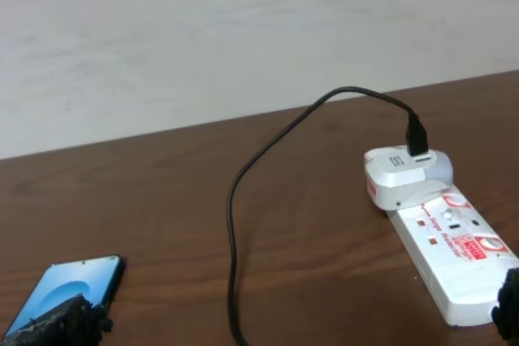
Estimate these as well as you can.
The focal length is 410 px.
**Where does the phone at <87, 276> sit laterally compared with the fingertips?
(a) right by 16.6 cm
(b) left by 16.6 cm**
b

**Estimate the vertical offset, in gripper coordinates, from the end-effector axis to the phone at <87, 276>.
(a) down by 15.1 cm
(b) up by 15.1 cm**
a

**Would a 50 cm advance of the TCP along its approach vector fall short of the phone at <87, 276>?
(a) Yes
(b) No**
b

